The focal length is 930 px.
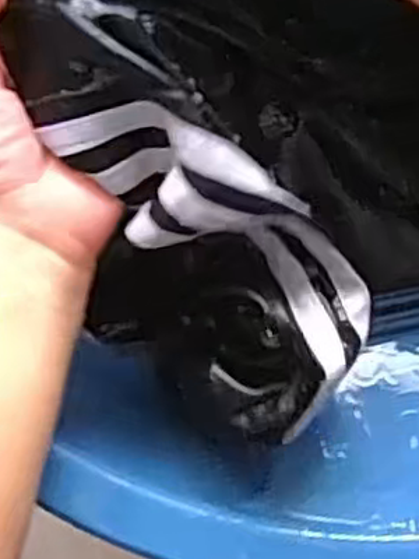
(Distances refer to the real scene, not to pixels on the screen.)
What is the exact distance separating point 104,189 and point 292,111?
0.085 metres

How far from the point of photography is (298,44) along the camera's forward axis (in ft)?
1.130

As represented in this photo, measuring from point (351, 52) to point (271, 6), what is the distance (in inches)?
1.52

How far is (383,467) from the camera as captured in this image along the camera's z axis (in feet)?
1.195

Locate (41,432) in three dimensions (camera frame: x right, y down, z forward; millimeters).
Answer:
(-55, 49, 312)

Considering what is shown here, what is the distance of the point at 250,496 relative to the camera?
35.8 cm

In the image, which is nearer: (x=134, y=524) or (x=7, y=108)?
(x=7, y=108)

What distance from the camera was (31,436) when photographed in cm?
30.6

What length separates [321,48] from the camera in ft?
1.142

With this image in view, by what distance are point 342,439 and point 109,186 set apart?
0.137 metres

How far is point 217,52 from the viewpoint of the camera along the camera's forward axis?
1.075ft

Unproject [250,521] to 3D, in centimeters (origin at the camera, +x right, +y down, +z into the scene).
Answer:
(1.5, 8.7, 35.2)

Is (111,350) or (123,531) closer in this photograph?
(123,531)

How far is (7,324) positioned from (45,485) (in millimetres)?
72

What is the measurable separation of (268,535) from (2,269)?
0.139 m

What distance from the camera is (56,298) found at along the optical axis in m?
0.308

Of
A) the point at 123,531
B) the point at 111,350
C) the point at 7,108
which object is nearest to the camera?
the point at 7,108

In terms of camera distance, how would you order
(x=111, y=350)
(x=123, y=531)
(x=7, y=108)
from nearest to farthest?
(x=7, y=108), (x=123, y=531), (x=111, y=350)

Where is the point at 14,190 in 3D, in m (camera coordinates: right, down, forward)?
(-0.063, -0.029, 0.300)

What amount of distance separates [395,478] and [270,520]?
0.051 m

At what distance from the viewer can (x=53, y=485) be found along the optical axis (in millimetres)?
341

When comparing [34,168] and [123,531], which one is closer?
[34,168]

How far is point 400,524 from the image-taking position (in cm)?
35.6
